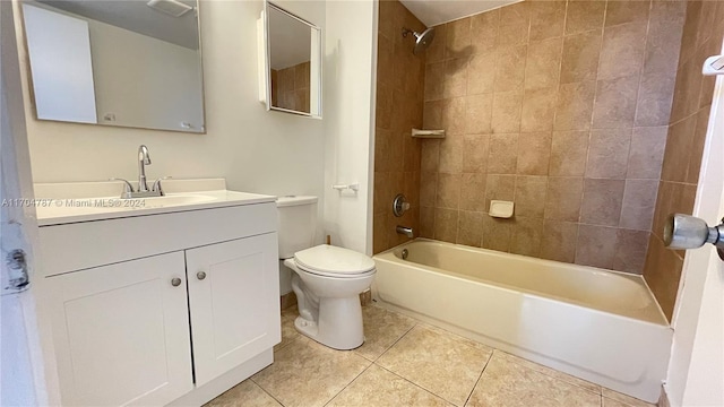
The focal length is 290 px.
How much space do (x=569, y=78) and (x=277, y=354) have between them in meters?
2.37

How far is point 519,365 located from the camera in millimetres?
1446

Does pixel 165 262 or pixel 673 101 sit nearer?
pixel 165 262

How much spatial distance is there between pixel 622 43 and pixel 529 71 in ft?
1.53

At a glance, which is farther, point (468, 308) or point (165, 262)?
point (468, 308)

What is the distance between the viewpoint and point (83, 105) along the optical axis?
1.11 meters

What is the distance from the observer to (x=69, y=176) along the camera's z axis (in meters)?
1.11

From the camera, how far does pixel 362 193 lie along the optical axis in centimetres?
196

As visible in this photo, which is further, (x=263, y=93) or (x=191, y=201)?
(x=263, y=93)

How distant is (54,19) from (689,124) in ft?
8.37

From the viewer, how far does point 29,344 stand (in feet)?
1.04

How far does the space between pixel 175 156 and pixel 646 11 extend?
2.59 meters

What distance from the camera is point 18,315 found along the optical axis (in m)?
0.30

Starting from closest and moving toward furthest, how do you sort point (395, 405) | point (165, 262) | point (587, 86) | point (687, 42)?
point (165, 262)
point (395, 405)
point (687, 42)
point (587, 86)

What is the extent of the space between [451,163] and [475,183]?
245 millimetres

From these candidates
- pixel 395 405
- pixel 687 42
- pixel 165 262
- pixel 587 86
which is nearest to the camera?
pixel 165 262

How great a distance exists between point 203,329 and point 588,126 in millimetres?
2328

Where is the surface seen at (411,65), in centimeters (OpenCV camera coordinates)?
(37, -105, 220)

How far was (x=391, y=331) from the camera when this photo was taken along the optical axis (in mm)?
1723

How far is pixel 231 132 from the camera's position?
157 centimetres

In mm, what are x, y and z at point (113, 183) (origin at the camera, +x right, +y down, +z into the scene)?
(-1026, -82, 1198)

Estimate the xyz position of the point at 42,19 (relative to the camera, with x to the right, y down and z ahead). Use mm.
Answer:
(-1123, -646, 1020)

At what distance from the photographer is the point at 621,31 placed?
1.67 metres
